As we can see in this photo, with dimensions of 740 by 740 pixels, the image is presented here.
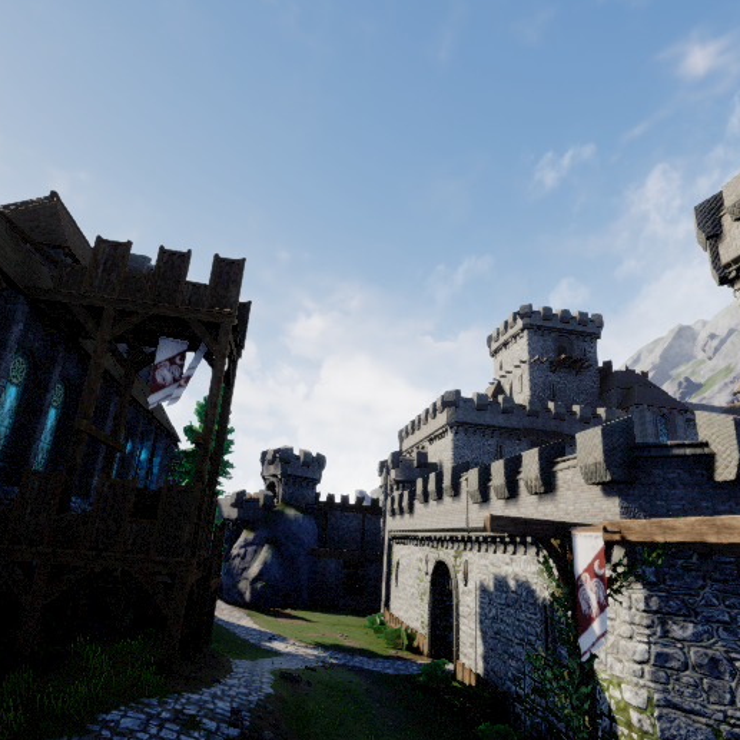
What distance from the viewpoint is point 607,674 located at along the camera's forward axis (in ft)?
49.4

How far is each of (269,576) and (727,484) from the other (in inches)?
1647

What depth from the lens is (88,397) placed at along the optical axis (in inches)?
542

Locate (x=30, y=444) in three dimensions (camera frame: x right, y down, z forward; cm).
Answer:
(-1223, 272, 1554)

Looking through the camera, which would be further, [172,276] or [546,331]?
[546,331]

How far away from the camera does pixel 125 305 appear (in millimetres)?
14995

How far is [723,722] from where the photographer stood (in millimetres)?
12578

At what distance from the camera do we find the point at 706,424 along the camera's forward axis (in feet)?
48.4

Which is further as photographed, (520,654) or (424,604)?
(424,604)

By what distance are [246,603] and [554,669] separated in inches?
1682

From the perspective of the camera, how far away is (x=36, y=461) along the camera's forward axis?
1673 cm

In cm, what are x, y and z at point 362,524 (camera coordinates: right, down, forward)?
(-104, 2043, 5876)

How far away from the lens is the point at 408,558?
126ft

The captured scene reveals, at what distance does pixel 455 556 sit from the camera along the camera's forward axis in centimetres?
2858

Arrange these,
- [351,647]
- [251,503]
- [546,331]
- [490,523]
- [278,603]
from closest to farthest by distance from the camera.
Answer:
[490,523] → [351,647] → [278,603] → [251,503] → [546,331]

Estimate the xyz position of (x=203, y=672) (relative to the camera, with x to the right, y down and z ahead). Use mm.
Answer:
(-5158, 9406, 13292)

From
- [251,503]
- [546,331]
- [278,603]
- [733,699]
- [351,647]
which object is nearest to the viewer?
[733,699]

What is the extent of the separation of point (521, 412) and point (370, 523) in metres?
23.9

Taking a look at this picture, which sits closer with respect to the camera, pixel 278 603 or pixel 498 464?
pixel 498 464

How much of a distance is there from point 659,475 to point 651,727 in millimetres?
7330

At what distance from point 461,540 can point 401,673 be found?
27.8 feet

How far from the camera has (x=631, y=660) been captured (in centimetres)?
1422

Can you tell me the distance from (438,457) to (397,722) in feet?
117
